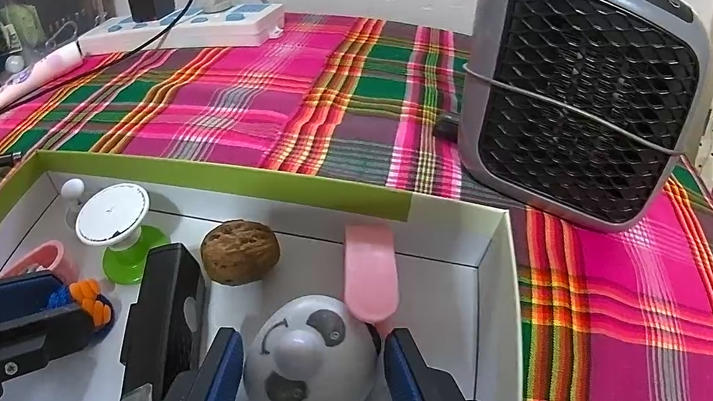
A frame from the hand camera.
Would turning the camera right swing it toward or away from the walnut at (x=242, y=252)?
away from
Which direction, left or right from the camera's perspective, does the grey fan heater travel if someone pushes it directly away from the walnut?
right
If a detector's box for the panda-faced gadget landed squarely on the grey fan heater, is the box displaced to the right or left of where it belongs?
right
